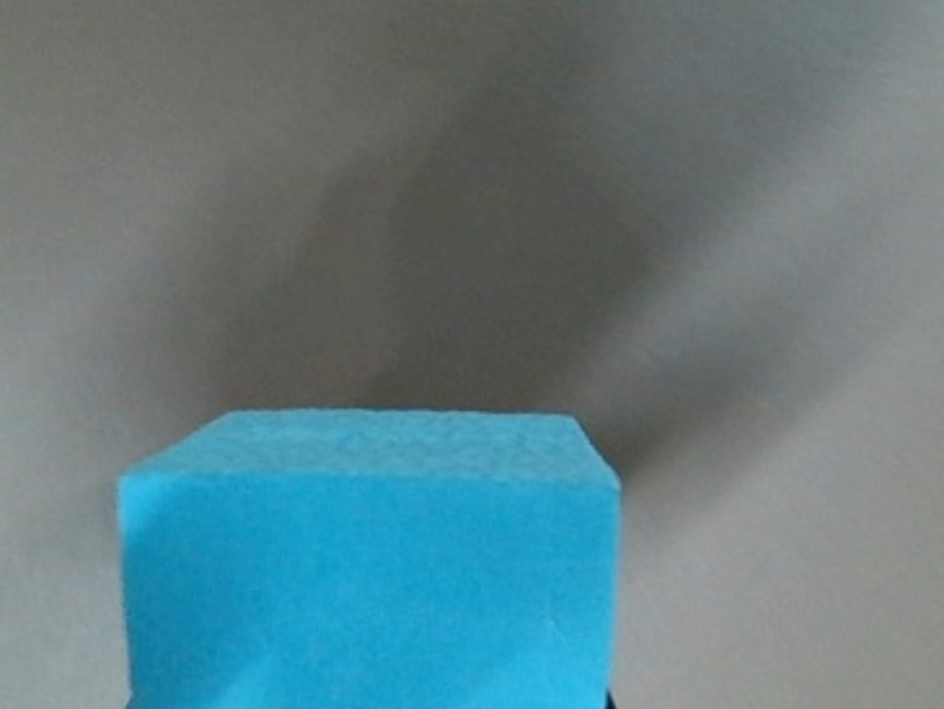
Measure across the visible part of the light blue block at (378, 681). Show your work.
Actual span ≈ 5.7 cm
Edges: (133, 681), (606, 681)
Span in the image = 606 − 133 = 473 px
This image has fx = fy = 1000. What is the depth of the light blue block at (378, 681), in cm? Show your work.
Distance = focal length × actual span ÷ span in the image = 1000 × 5.7 ÷ 473 = 12.1 cm
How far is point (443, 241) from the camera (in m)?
0.196
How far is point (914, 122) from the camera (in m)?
0.197
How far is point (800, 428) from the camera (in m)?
0.203
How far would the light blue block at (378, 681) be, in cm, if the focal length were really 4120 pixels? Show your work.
Distance = focal length × actual span ÷ span in the image = 4120 × 5.7 ÷ 473 = 49.6 cm
